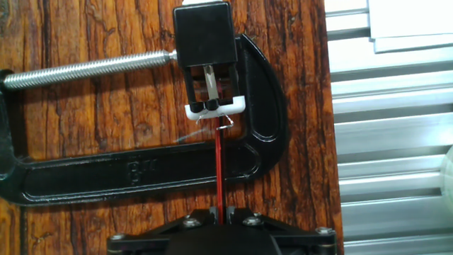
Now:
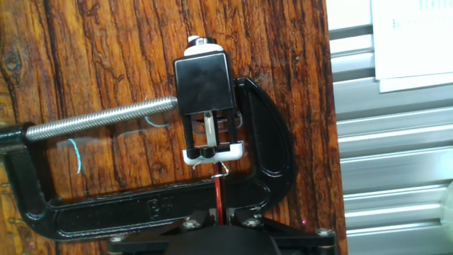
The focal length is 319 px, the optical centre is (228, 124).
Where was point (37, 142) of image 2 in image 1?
[15, 91]
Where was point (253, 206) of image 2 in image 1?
[242, 174]
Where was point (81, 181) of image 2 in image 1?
[57, 140]
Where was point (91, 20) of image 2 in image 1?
out of view
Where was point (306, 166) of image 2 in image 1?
[300, 131]
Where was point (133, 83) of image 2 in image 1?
[124, 37]
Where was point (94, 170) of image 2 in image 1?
[73, 128]
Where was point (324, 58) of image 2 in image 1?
[319, 20]
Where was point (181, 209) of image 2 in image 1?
[165, 174]
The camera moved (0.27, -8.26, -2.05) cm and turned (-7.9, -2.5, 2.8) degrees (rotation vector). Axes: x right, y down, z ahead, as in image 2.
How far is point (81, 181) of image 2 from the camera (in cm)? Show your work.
Same point in image 1: (57, 140)
Lens distortion: small
With the camera's turn undone = (57, 140) rotated by (7.9, 2.5, -2.8) degrees = (74, 104)
Parallax in y = 104 - 181 = -77 px
Pixels from centre = 104 - 124 = -20 px
Depth = (focal length · move down - pixels from centre · move ahead) / parallax = (319 · (-8.26) - (-20) · (-2.05)) / (-77) = (-2634.94 - 41) / (-77) = -2675.94 / (-77) = 34.8 cm
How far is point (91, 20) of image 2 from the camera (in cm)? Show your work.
Same point in image 1: out of view, so can't triangulate
Estimated depth ≈ 31.9 cm
